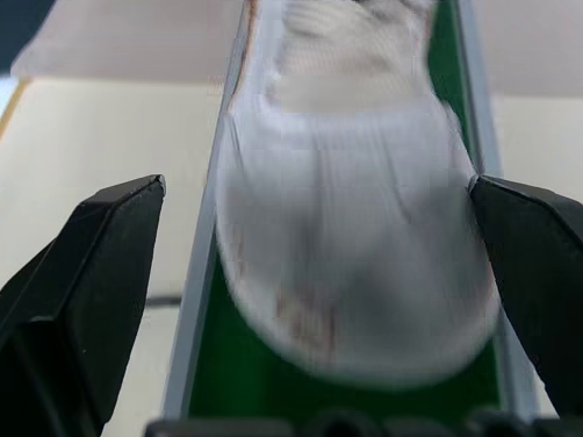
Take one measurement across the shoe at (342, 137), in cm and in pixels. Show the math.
Physical size: about 5.8 cm
Edges: (221, 154), (457, 122)
Size in pixels = sqrt((457 - 221)^2 + (154 - 122)^2) = 238 px
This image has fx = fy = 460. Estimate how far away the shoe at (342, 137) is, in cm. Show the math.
Depth = focal length * physical size / size in pixels = 460 * 5.8 / 238 = 11.2 cm
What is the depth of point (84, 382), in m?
0.065
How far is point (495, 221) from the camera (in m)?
0.094
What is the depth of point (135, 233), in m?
0.087
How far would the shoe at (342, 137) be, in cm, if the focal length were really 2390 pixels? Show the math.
Depth = focal length * physical size / size in pixels = 2390 * 5.8 / 238 = 58.2 cm
